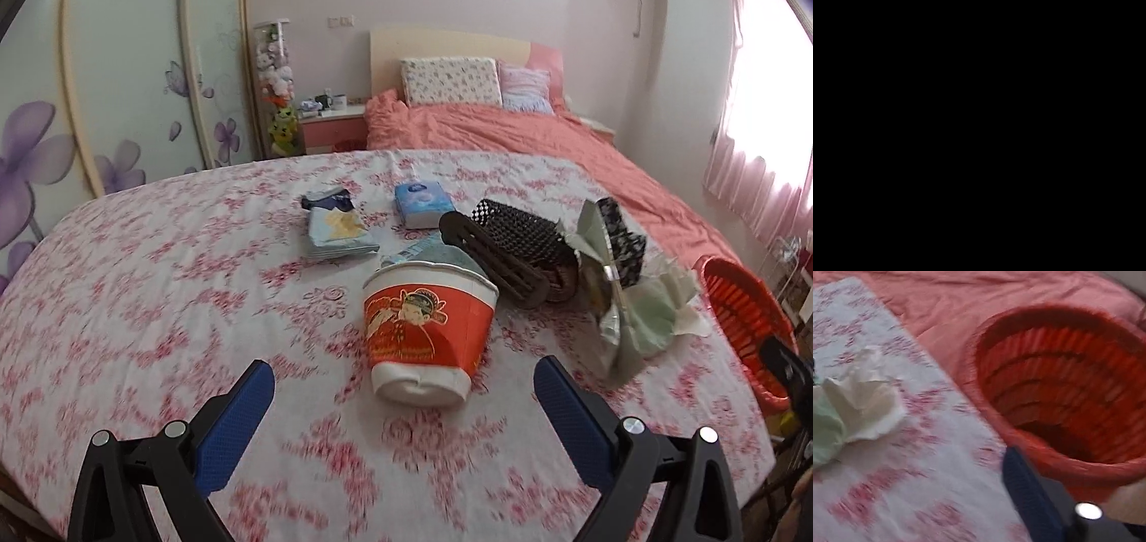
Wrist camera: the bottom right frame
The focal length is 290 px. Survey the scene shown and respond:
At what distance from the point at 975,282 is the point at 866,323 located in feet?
2.777

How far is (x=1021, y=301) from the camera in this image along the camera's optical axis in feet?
3.122

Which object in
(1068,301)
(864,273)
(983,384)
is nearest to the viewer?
(983,384)

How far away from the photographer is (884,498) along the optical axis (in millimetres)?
190

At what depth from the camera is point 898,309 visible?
921 mm

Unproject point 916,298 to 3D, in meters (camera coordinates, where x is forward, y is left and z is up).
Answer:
(0.987, 0.216, 0.388)

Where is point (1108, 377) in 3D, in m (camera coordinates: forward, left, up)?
(0.431, -0.206, 0.039)

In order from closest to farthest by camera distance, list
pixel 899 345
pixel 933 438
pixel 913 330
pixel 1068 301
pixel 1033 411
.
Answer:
pixel 933 438 < pixel 899 345 < pixel 1033 411 < pixel 913 330 < pixel 1068 301

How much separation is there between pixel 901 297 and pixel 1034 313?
74.4 centimetres

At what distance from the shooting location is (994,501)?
196 mm

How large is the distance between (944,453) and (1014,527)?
3.10 inches

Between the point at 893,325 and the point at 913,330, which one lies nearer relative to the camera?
the point at 893,325

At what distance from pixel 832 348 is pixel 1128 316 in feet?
3.573

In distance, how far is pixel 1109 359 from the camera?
1.369ft

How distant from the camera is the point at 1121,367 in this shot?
0.403m

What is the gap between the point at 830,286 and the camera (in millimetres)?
462

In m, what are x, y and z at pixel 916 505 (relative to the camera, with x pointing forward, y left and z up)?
(0.190, 0.040, -0.067)

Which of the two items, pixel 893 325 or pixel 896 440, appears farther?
pixel 893 325

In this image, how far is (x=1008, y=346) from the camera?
1.362 ft

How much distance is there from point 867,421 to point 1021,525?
13.6 cm

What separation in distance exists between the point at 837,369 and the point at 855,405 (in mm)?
99

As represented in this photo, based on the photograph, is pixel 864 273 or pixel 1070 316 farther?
pixel 864 273

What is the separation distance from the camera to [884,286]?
1.088 meters
